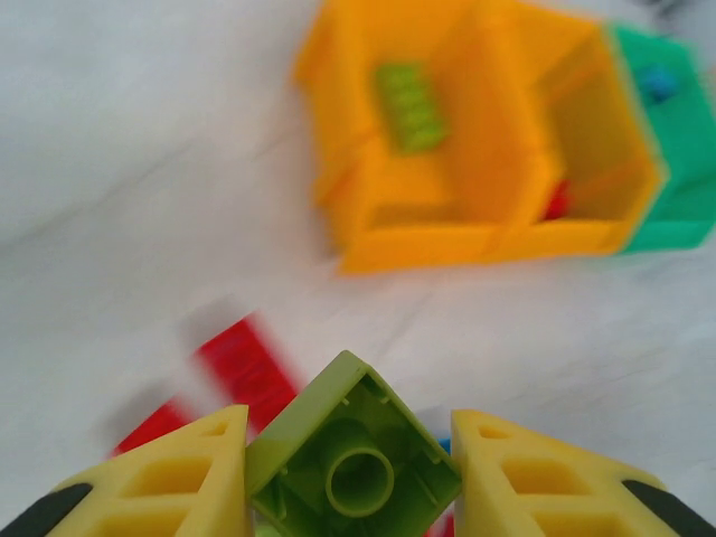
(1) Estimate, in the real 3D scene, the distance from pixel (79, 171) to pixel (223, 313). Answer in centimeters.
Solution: Estimated: 10.5 centimeters.
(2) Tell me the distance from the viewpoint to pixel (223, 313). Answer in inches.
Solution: The depth is 9.3 inches.
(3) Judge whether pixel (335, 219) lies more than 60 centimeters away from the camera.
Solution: No
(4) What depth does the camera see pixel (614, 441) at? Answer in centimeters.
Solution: That's 32.8 centimeters.
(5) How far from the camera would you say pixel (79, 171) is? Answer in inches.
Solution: The camera is 9.0 inches from pixel (79, 171).
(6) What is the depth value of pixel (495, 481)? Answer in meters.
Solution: It's about 0.063 meters away.
